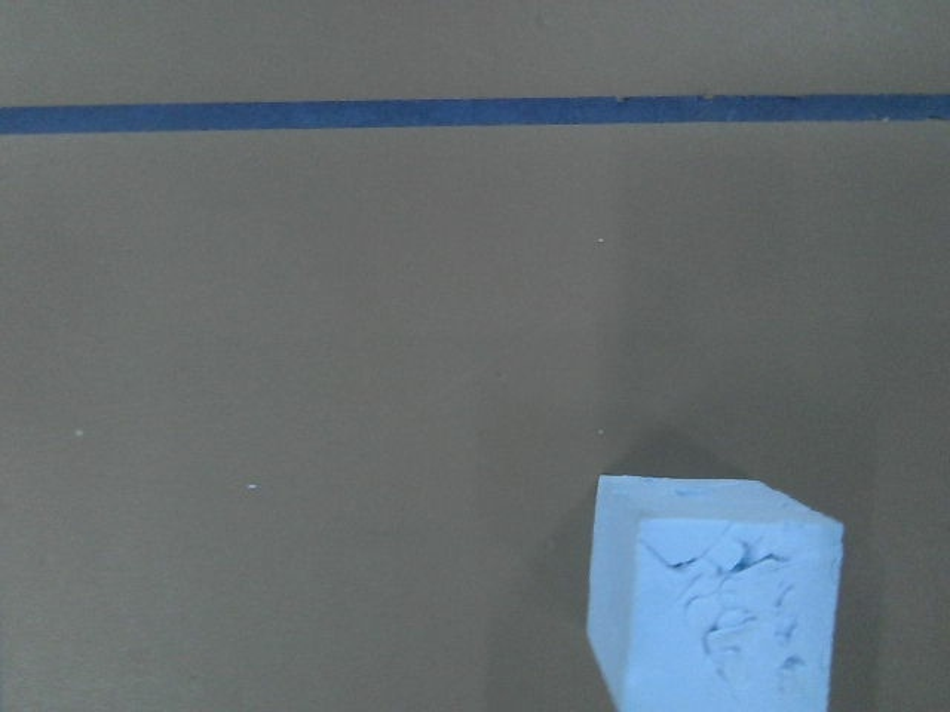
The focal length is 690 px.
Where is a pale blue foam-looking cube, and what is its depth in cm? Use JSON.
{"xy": [714, 571], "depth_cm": 19.3}
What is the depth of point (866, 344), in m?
0.264
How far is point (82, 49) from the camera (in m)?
0.254
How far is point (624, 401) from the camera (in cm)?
26.2
